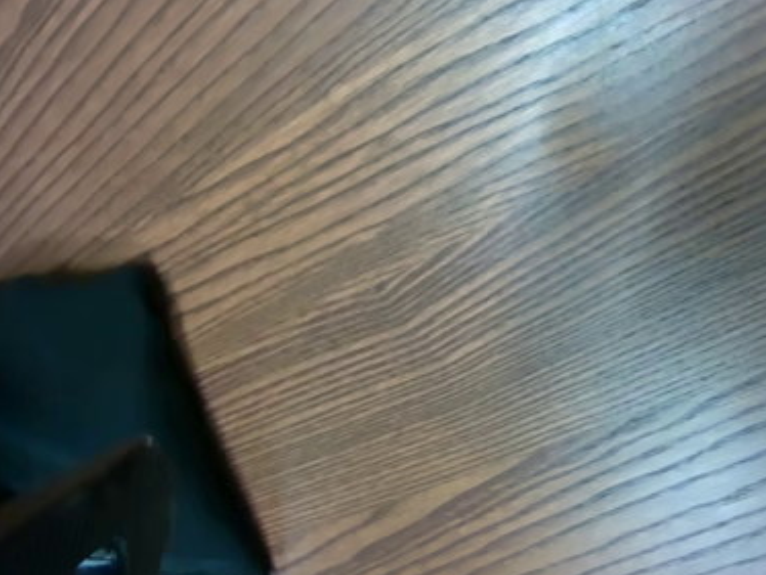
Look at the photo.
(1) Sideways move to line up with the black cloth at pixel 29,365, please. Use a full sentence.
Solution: Laterally, the black cloth at pixel 29,365 lies away from the gripper tips by 21.8 centimeters to the left.
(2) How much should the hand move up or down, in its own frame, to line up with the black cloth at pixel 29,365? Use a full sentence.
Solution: The up/down move of the end effector in its own frame that lines it up with the black cloth at pixel 29,365 is 11.9 centimeters down.
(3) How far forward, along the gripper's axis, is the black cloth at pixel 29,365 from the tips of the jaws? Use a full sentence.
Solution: To be level with the black cloth at pixel 29,365, the gripper must still advance 18.7 centimeters.
